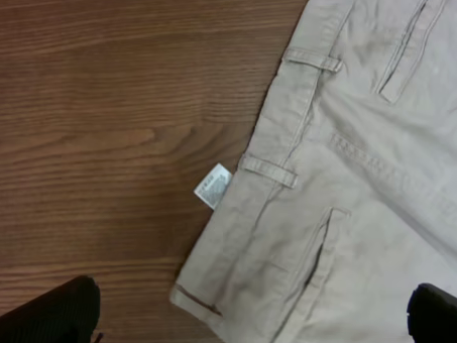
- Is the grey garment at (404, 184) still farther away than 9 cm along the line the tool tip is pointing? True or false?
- true
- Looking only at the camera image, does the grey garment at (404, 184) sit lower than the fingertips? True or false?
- false
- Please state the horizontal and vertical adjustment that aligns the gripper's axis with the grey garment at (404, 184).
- 14.0 cm to the right, then 6.8 cm down
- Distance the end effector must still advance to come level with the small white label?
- approximately 20.5 cm
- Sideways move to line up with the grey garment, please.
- 14.0 cm to the right
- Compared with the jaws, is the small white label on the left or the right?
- left
